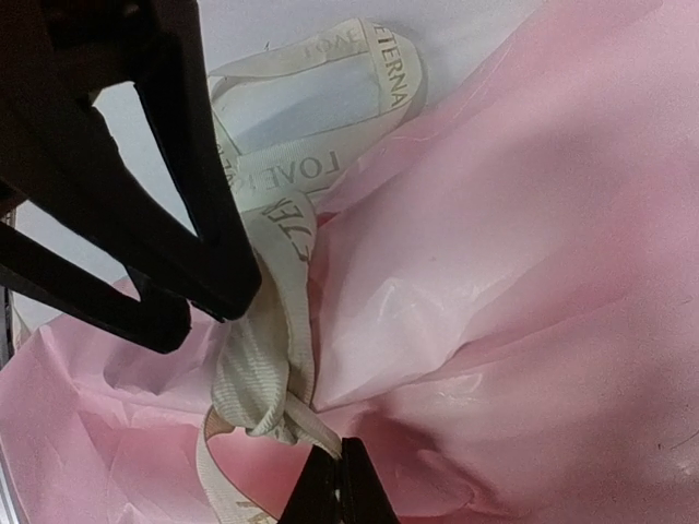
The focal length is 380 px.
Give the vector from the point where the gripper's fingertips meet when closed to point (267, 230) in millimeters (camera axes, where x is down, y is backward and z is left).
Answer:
(-61, -7, 20)

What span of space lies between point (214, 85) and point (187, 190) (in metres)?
0.168

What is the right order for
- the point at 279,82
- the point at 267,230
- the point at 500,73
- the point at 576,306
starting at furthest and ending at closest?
the point at 279,82
the point at 500,73
the point at 576,306
the point at 267,230

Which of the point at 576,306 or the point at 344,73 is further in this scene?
the point at 344,73

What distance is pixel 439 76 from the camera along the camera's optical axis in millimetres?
176

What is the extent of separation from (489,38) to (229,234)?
0.615ft

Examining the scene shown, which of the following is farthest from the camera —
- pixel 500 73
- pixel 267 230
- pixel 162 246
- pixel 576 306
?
pixel 500 73

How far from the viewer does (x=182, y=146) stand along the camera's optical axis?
7.9 centimetres

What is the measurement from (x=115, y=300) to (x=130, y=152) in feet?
0.606

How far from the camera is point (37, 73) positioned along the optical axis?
0.036 metres

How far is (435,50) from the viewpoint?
0.181 m

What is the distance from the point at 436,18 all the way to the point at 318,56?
7.6 centimetres

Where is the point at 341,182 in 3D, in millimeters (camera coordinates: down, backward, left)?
(-37, -170, 0)

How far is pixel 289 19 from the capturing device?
0.710ft

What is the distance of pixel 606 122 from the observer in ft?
0.439

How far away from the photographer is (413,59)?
17.8 cm

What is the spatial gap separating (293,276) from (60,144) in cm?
6.3

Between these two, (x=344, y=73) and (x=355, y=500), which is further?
(x=344, y=73)

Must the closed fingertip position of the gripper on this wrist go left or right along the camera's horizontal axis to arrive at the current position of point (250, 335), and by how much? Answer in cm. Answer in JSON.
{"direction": "left", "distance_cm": 2.1}

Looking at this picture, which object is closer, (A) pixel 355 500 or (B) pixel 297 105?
(A) pixel 355 500

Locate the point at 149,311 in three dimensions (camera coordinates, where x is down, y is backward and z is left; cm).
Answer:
(1.3, -9.3, 5.2)

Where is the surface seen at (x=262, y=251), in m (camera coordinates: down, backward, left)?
(-0.003, -0.097, 0.021)

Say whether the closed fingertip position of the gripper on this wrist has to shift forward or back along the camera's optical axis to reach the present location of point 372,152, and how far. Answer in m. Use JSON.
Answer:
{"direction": "forward", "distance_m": 0.078}

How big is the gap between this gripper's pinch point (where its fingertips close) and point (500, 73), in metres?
0.180

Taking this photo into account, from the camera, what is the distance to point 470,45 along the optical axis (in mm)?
177

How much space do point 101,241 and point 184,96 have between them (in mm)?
37

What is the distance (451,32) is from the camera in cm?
18.3
